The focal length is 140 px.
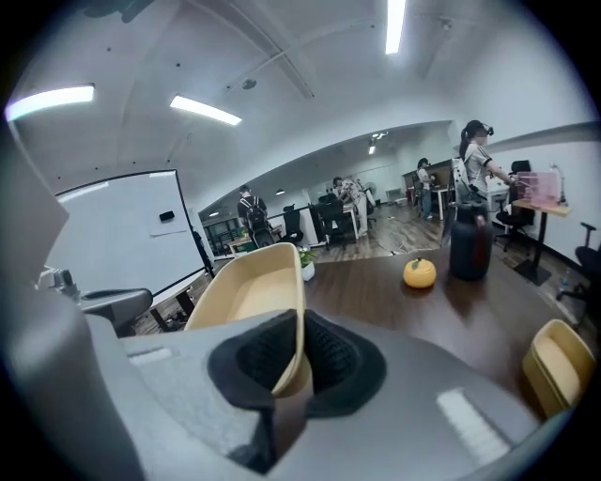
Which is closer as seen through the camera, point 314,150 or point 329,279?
point 329,279

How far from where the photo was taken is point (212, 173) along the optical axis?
382.9 cm

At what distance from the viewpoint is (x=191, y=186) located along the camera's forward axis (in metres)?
4.348

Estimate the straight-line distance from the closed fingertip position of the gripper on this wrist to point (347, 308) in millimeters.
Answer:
333

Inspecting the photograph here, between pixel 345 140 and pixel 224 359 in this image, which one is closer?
pixel 224 359

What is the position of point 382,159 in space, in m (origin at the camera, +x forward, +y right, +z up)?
(4.347, 2.883, 3.054)

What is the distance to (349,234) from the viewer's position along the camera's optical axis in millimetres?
3692

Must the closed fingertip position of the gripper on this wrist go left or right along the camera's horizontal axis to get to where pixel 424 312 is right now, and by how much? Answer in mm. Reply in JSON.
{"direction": "right", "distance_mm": 303}

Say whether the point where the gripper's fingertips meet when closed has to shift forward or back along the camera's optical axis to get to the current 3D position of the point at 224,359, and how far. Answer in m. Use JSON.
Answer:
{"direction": "back", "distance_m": 0.051}

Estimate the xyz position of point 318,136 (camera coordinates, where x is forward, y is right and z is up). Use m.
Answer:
(2.536, 0.319, 2.205)

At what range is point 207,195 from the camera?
4285mm

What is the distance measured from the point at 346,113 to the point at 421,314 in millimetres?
3373

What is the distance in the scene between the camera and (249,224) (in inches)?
83.76

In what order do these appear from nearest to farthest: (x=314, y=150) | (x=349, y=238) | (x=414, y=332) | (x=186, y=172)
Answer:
(x=414, y=332)
(x=314, y=150)
(x=349, y=238)
(x=186, y=172)

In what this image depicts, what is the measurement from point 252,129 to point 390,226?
430.5cm

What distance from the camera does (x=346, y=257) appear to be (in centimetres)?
241.0

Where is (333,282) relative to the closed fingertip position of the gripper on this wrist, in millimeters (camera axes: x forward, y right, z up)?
(424, 124, -98)

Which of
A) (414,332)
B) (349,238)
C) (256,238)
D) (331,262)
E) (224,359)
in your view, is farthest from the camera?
(349,238)

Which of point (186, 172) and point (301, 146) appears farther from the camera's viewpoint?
point (186, 172)

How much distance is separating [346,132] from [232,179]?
3.235 meters

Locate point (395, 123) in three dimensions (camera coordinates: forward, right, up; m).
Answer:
(1.902, 1.724, 2.234)

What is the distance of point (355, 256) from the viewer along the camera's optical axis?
236.0 centimetres

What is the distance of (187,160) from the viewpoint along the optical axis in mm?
3310

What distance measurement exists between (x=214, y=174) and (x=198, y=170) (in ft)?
2.921

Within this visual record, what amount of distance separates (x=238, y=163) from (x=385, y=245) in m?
4.134

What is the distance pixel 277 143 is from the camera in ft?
9.467

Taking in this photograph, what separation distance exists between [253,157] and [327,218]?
2.517 metres
